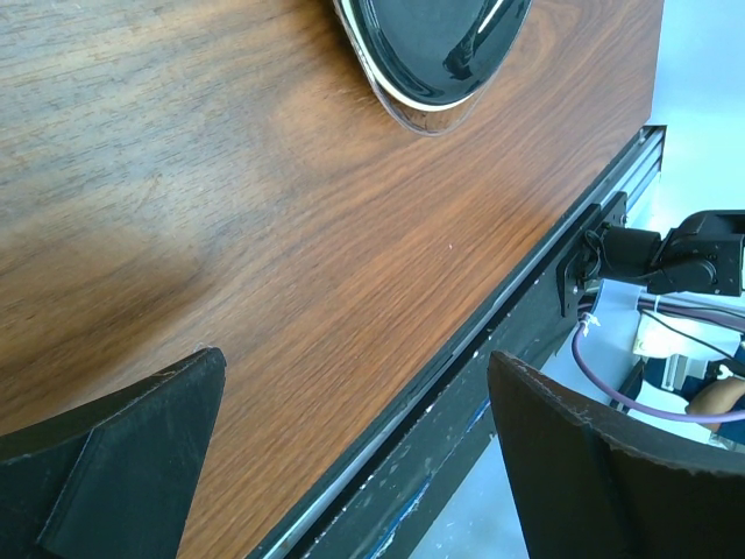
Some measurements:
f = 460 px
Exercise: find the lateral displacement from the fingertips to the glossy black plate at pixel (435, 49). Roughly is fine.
4 cm right to line up with the glossy black plate at pixel (435, 49).

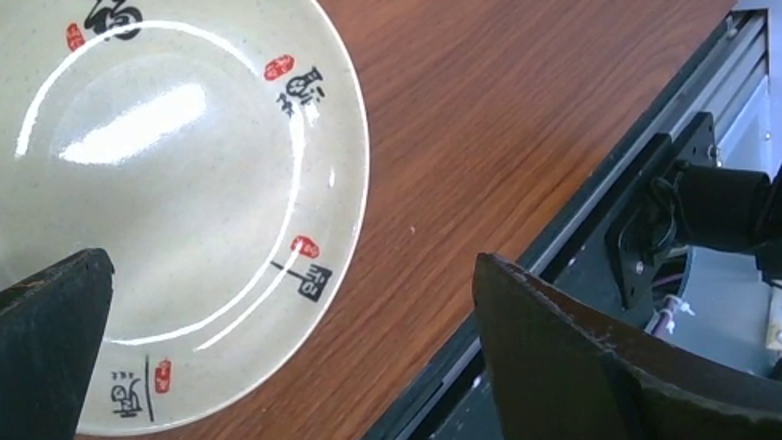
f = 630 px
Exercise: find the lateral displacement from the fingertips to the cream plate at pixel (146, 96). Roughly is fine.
5 cm left to line up with the cream plate at pixel (146, 96).

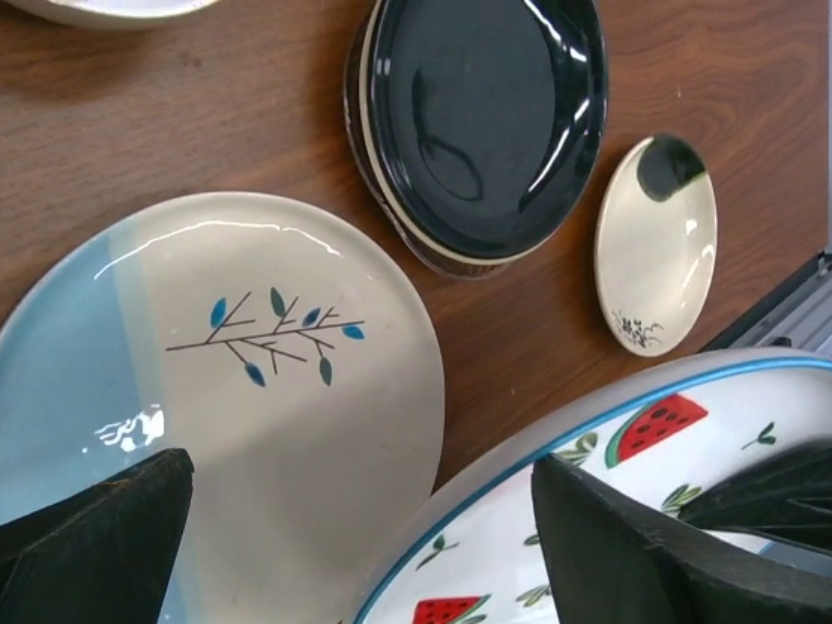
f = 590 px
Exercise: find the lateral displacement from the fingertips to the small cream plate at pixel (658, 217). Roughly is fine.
20 cm right to line up with the small cream plate at pixel (658, 217).

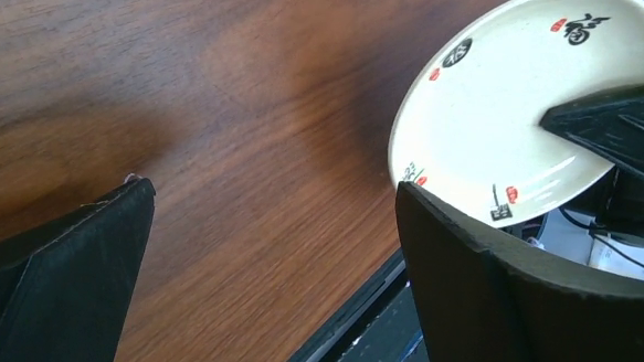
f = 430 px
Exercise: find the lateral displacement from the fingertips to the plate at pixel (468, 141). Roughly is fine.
11 cm right to line up with the plate at pixel (468, 141).

